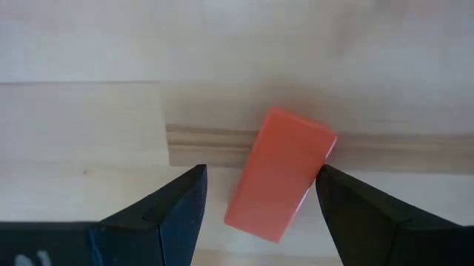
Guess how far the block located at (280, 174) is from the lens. 10.6 cm
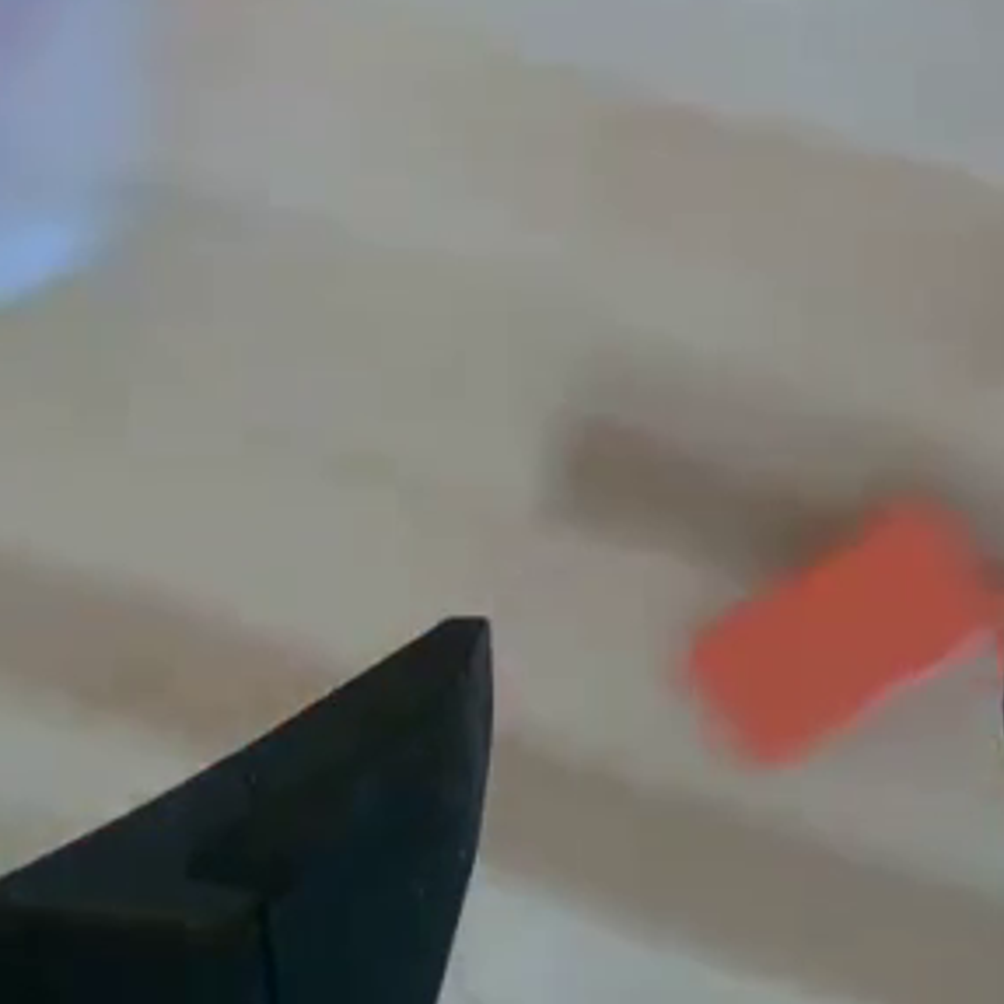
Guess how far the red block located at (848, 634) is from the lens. 22.0 cm
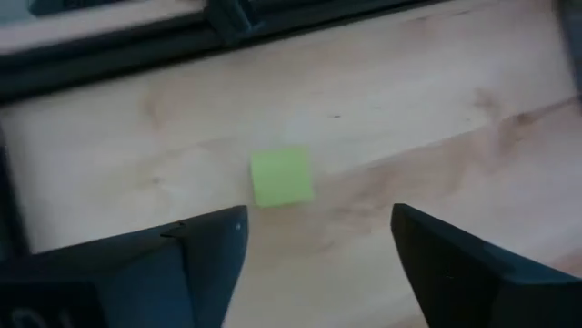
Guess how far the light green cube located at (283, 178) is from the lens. 15.6 cm
